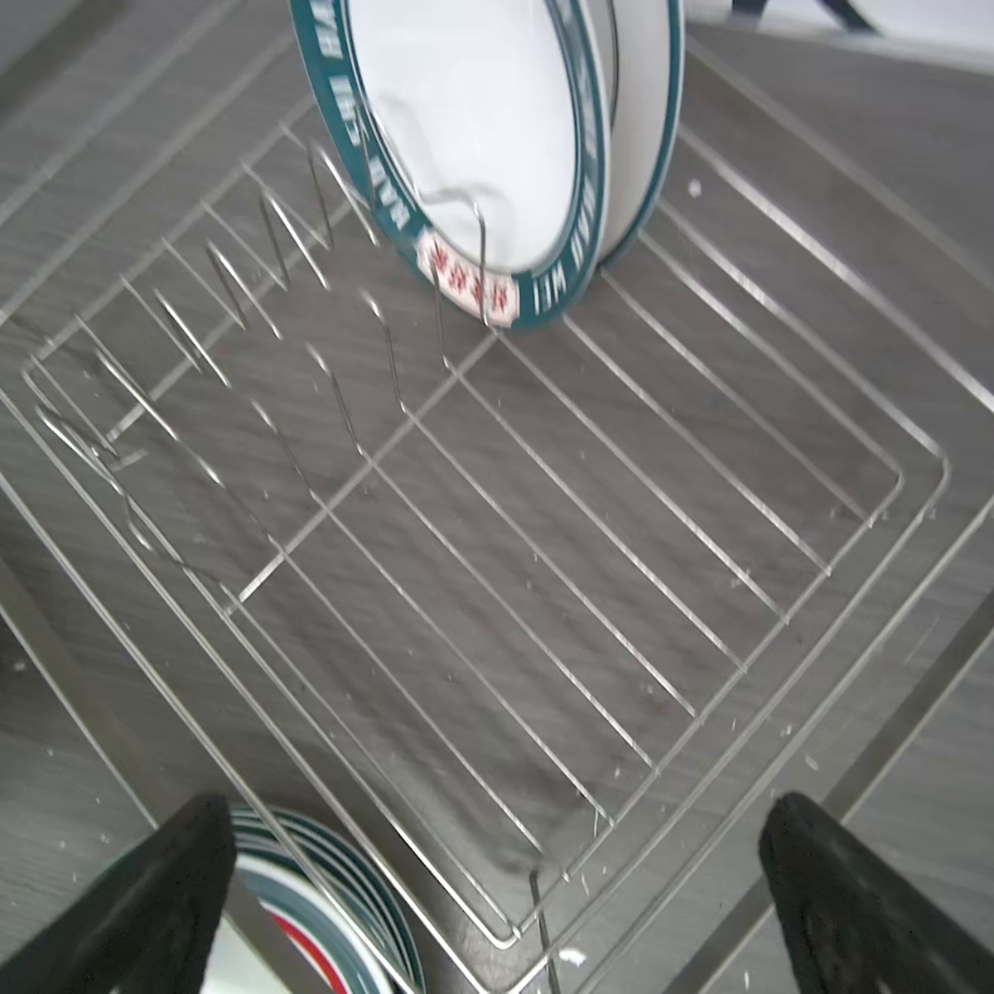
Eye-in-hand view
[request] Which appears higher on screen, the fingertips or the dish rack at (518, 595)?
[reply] the dish rack at (518, 595)
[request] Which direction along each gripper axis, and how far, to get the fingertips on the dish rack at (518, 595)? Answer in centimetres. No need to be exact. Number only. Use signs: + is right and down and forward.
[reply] (1, 9, 18)
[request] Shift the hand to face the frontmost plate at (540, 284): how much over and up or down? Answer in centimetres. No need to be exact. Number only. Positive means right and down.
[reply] (2, -6)
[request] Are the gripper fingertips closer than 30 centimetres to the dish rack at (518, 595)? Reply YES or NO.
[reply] YES
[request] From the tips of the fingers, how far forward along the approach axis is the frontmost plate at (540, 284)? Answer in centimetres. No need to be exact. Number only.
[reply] 20
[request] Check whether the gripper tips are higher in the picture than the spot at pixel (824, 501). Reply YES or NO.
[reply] NO
